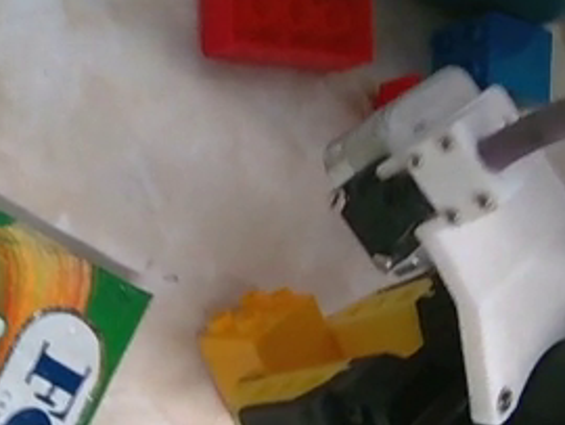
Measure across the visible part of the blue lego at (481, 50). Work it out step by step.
Real size ~ 5.1 cm
Edge pixels: (431, 37), (550, 70)
Size in pixels = sqrt((550 - 431)**2 + (70 - 37)**2) = 123 px
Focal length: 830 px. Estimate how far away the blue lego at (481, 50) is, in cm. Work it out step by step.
Depth = focal length * real size / size in pixels = 830 * 5.1 / 123 = 34.4 cm
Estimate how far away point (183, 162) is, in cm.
29.5
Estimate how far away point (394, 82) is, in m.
0.326
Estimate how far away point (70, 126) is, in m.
0.274
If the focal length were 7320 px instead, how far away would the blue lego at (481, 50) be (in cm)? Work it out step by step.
Depth = focal length * real size / size in pixels = 7320 * 5.1 / 123 = 303.5 cm
